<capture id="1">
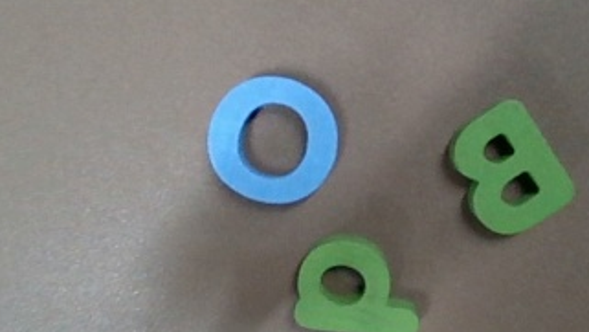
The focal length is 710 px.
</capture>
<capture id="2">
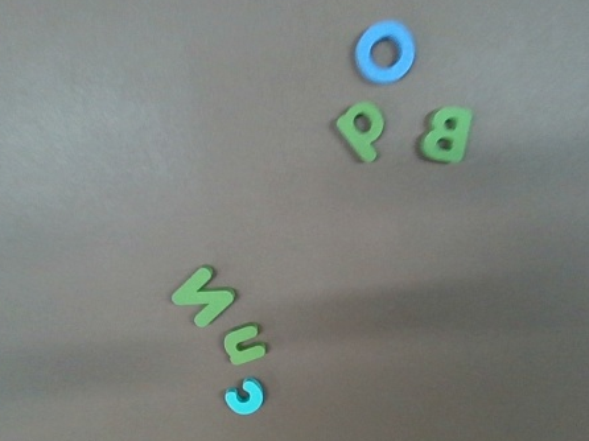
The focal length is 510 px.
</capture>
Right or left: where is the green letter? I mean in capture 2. Right
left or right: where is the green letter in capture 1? Right
